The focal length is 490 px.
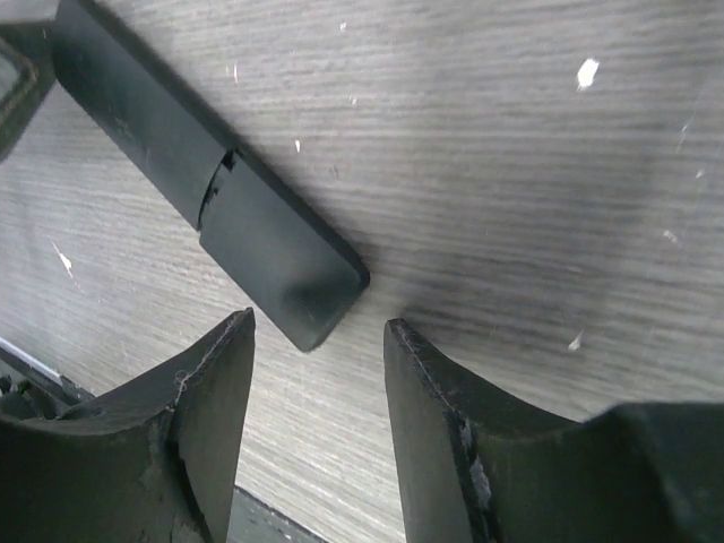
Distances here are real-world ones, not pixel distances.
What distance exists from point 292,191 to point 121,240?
0.393 ft

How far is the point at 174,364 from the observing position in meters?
0.099

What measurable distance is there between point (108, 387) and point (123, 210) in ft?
0.460

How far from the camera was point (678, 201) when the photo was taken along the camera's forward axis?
10.2cm

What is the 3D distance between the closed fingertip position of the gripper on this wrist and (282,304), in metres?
0.019

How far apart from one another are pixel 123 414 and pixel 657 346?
0.111m

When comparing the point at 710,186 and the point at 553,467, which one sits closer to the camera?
the point at 553,467

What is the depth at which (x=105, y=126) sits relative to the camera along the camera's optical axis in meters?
0.181

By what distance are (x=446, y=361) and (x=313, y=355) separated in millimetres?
81

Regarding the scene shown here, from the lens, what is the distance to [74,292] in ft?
0.917

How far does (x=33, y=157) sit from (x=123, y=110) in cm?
12.2

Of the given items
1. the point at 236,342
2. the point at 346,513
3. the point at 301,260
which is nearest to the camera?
the point at 236,342

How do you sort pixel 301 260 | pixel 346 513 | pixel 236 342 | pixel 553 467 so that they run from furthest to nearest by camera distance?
pixel 346 513 > pixel 301 260 > pixel 236 342 > pixel 553 467

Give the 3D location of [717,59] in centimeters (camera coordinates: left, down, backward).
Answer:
(-6.3, -3.8, -9.2)

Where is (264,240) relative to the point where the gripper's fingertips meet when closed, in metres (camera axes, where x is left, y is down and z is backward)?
(0.018, -0.027, -0.007)

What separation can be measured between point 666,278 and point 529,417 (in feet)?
0.180

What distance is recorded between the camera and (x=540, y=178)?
0.378ft

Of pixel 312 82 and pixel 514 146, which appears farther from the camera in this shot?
pixel 312 82

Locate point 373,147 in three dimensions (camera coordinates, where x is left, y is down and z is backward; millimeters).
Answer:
(-3, -34, -136)

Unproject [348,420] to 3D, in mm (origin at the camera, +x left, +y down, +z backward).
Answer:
(5, 55, -180)

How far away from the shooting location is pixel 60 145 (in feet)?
0.755

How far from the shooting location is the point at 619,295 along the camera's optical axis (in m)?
0.114

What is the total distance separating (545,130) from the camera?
0.111m

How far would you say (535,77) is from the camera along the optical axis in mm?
108

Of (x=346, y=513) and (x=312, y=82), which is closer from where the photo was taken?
(x=312, y=82)

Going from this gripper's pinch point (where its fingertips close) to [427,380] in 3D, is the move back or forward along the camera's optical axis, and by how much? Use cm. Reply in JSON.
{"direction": "back", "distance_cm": 5.4}

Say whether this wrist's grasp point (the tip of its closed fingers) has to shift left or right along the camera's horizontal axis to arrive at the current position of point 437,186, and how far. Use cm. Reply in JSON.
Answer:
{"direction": "right", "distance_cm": 3.3}
